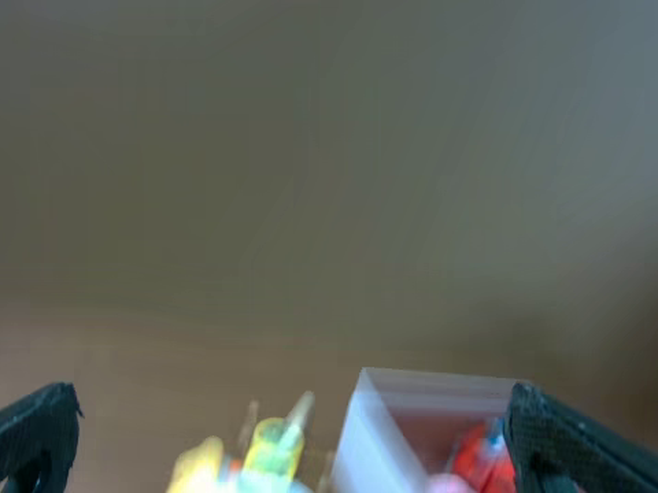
Distance from camera to point (655,151): does it exceed 36 cm? True or false?

true

What's the depth of point (462,71) in this frame?

60.5 cm

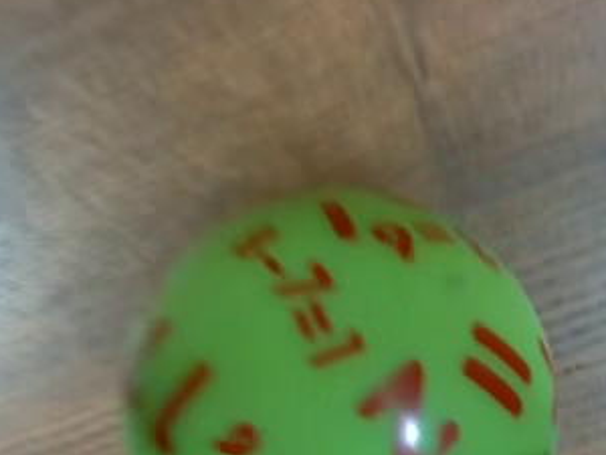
Distance from camera to point (378,417): does it exceed 4 cm? True or false?

true

What's the depth of point (485,393) in this frame?

7.9 cm

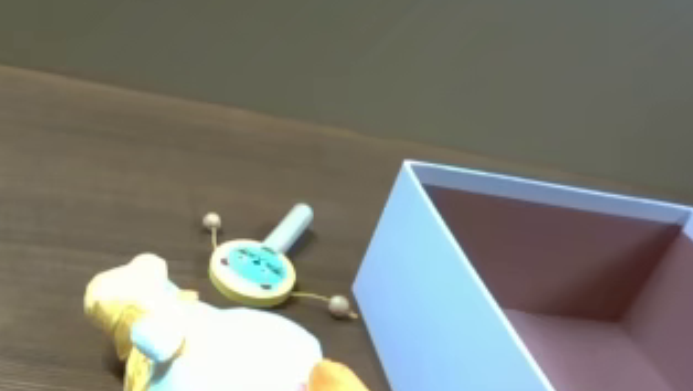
Distance from camera to point (292,96): does it exceed 40 cm? True or false?

true

What's the depth of point (332,80) in this frame?

62.7 cm

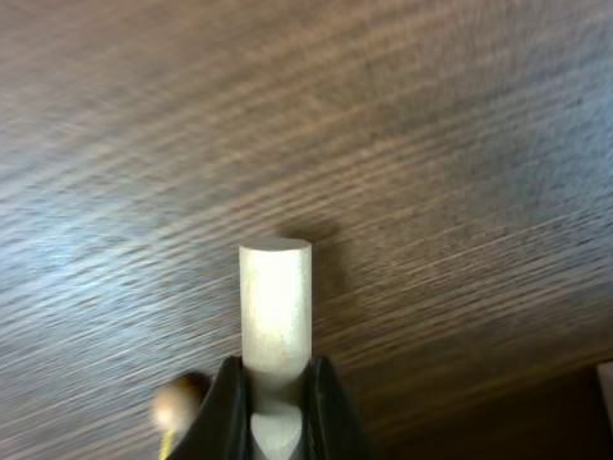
Distance from camera to point (4,276): does it exceed 7.8 cm? True or false?

true

What's the depth of point (586,156) in this frame?

10.6 cm

